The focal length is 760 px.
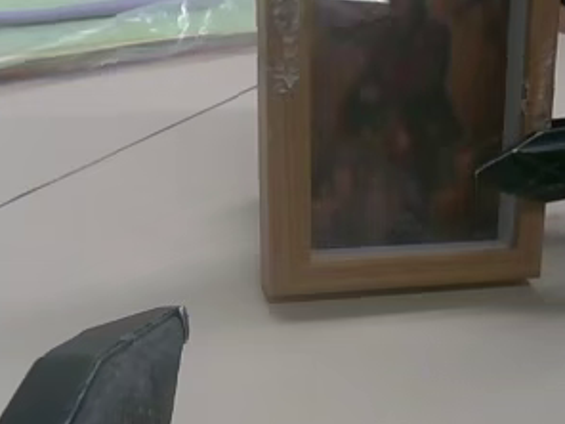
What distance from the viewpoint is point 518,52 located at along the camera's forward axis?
11.76 inches

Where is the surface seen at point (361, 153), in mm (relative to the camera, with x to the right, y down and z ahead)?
(31, -22, 296)

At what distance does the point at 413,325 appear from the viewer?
295mm

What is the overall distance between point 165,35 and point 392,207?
286mm

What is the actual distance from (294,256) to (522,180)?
96 millimetres

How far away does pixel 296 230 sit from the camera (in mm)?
296

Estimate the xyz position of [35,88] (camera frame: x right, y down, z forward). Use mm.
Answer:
(-147, -73, 477)

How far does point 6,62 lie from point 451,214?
312 mm

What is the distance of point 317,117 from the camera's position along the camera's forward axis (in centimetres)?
29.0

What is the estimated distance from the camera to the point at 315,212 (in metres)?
0.296

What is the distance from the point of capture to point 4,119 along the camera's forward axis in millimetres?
438

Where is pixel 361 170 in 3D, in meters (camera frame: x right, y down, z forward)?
(0.032, -0.016, 0.297)

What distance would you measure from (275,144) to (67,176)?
0.143 metres

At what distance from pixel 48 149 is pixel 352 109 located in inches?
7.42

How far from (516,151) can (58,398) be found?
0.829 ft

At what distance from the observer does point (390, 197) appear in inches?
11.88

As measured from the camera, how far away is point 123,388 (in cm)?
7.9

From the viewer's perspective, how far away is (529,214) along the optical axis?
31.1cm
